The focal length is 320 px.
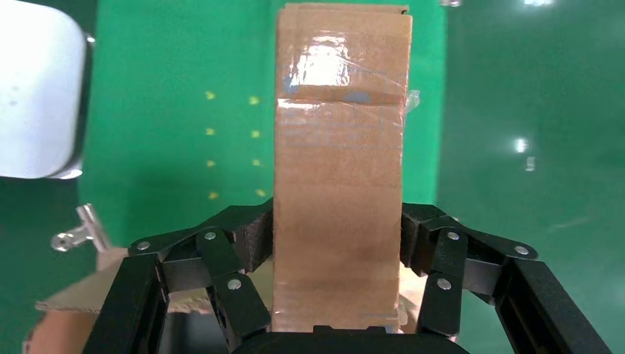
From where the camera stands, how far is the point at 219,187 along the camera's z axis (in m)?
0.53

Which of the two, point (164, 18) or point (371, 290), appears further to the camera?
point (164, 18)

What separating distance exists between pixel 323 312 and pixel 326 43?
4.07 inches

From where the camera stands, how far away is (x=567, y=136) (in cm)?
62.6

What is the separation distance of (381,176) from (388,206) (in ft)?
0.04

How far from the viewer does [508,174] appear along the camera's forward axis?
2.007ft

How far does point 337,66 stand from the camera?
118 millimetres

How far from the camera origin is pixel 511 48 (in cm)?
61.4

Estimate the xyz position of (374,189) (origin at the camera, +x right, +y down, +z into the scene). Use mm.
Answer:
(23, 3, 124)

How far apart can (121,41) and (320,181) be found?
0.55 m

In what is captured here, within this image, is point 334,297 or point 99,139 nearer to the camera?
point 334,297

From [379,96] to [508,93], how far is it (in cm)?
61.9

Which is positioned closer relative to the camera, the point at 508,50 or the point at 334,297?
the point at 334,297

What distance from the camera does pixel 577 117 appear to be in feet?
2.06

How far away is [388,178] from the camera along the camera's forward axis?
124 mm

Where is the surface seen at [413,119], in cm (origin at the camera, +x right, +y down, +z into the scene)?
(18.1, -11.2, 58.5)

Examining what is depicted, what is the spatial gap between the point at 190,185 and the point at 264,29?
0.943 ft

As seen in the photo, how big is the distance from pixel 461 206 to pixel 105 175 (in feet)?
2.02

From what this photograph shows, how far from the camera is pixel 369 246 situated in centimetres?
12.6

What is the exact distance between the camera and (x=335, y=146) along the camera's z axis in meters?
0.12

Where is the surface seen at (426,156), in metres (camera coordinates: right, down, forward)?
(0.204, -0.044, 0.587)
